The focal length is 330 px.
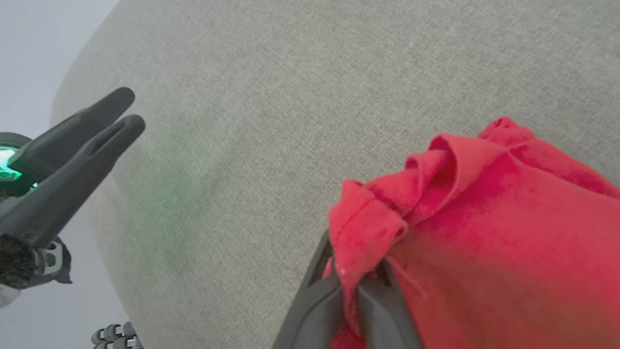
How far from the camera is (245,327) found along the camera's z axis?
7.89 inches

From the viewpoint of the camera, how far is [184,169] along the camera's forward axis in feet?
0.850

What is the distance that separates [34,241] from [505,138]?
0.230m

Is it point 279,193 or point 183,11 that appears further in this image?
point 183,11

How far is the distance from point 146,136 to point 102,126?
0.081 metres

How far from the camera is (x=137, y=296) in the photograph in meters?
0.255

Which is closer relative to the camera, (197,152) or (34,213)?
(34,213)

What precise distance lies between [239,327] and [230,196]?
3.22 inches

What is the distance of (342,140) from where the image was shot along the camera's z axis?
200mm

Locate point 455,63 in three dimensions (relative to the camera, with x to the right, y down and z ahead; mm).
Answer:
(83, -64, 185)

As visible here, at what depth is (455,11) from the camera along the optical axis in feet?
0.650

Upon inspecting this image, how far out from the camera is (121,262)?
27.4cm

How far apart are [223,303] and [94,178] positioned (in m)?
0.102

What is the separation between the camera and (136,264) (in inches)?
10.35

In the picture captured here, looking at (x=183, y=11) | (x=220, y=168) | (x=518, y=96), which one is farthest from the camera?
(x=183, y=11)

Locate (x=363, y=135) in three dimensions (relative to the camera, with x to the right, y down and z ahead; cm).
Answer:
(3.1, -2.3, 19.4)

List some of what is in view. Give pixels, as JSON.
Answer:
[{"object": "red cloth", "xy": [556, 260]}]

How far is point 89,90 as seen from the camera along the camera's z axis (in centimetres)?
37.1
